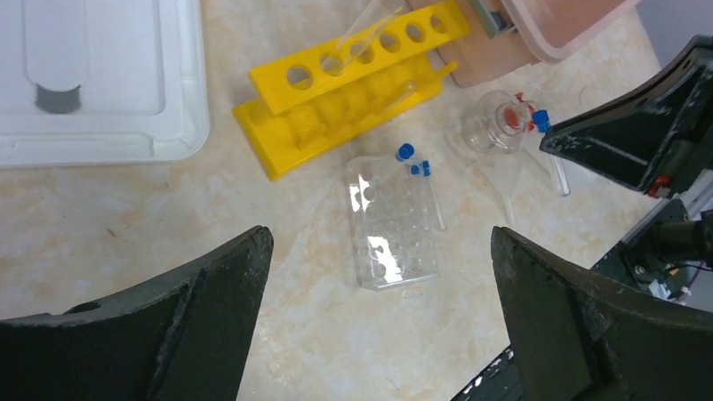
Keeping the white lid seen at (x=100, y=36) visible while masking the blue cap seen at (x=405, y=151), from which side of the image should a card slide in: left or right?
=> Right.
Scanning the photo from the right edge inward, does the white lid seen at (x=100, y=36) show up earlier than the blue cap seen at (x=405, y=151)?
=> No.
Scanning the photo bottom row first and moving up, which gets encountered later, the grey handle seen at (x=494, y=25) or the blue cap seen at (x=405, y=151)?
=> The grey handle.
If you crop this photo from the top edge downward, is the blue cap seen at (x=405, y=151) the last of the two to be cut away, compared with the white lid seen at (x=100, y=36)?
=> Yes.
